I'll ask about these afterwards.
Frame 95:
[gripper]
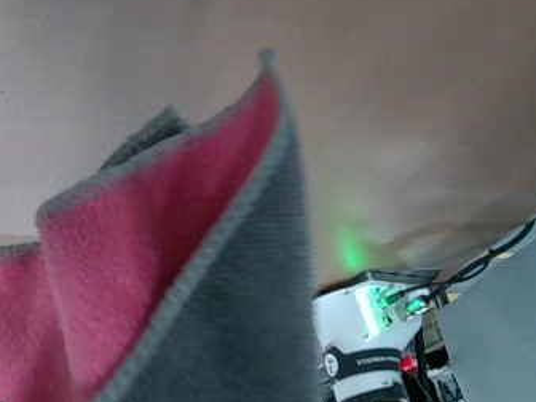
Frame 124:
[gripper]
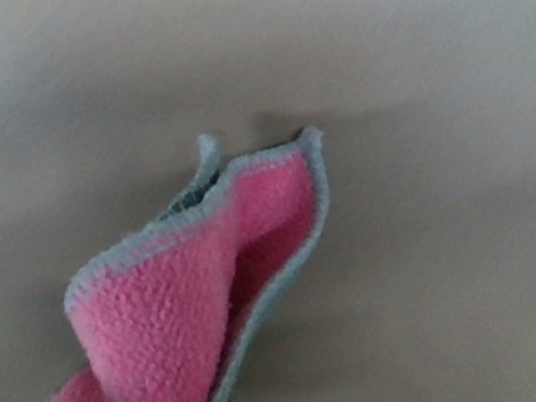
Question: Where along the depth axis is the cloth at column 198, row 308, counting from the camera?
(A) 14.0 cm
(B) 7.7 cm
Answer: A

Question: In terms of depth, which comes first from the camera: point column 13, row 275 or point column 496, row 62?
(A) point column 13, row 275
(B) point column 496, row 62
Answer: B

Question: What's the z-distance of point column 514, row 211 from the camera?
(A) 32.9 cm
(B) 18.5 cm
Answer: B

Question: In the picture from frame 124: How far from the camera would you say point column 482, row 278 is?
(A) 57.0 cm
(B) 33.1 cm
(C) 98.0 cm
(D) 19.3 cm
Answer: D

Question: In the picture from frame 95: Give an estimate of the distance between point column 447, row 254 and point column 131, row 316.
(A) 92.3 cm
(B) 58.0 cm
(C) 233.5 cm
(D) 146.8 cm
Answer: A

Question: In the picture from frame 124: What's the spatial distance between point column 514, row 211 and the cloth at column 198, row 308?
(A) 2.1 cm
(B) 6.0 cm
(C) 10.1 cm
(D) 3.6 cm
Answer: C

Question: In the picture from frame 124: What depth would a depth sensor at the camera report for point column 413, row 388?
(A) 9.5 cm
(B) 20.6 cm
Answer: B

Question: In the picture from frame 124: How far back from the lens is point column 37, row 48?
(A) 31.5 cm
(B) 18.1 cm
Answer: B

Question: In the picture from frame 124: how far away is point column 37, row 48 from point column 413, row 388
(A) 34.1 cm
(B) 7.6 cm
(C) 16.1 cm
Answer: C

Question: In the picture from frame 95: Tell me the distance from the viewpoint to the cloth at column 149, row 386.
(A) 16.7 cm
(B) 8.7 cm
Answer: A

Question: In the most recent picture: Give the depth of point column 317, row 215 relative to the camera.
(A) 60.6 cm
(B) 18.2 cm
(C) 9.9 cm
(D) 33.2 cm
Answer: B

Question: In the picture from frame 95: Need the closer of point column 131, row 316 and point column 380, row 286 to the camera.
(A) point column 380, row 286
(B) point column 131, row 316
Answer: B

